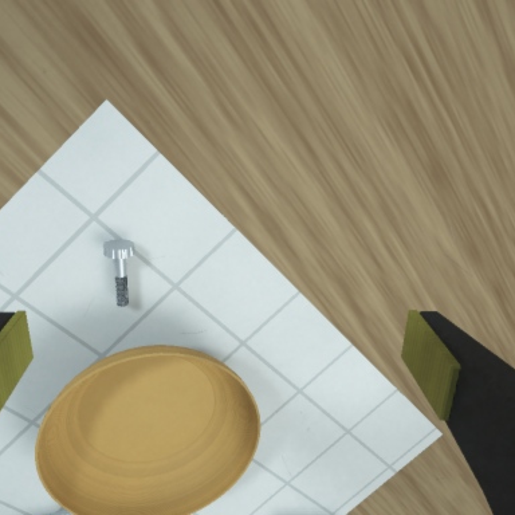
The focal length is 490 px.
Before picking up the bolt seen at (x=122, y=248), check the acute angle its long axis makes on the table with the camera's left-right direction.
about 87°

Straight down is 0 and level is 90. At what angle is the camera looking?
about 29°

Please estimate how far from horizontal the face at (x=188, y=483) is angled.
about 56°

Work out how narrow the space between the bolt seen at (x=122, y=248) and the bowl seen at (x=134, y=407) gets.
about 0.020 meters

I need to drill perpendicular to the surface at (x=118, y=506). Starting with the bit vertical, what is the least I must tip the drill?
about 65°

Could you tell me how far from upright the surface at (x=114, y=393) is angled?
about 90°

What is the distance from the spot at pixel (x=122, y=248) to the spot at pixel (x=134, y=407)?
about 0.095 meters

